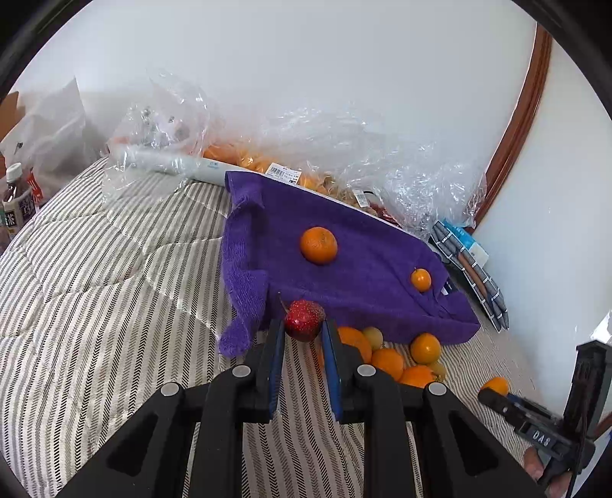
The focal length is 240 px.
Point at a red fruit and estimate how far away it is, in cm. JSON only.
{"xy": [305, 317], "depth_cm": 11.9}
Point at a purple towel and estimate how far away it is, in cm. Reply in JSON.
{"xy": [364, 287], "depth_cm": 26.6}
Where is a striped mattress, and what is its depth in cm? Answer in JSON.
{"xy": [115, 301], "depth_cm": 13.1}
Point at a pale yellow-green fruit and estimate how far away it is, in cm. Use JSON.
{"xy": [373, 334], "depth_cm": 18.9}
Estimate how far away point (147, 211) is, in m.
0.21
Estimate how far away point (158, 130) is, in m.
0.22
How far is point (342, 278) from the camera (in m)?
0.26
